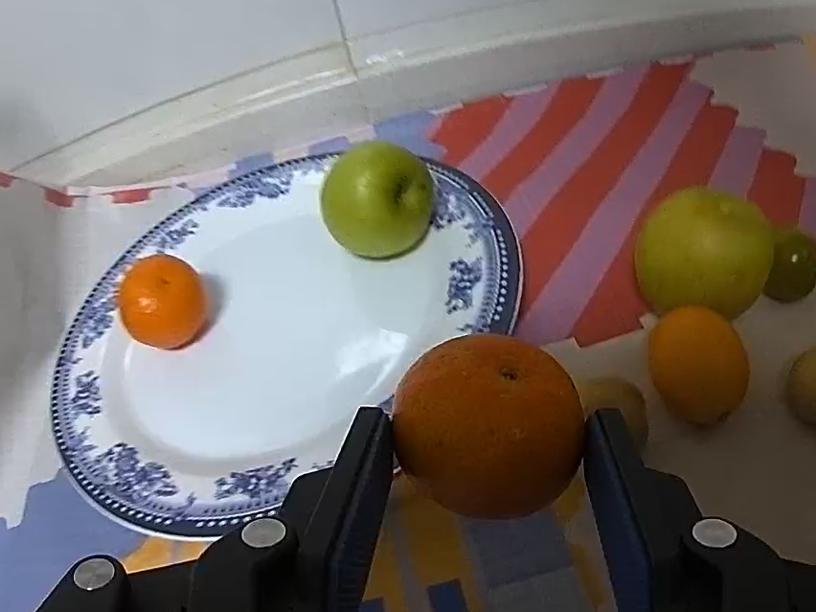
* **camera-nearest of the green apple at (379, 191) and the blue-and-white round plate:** blue-and-white round plate
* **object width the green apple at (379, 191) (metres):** 0.048
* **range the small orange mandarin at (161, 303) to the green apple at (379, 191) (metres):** 0.103
